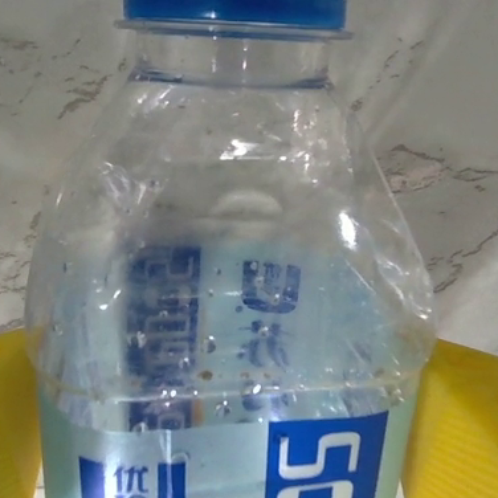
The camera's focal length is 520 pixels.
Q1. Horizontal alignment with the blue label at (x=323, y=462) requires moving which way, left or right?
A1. right

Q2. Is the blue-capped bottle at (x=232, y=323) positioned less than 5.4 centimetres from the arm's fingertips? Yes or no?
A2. yes

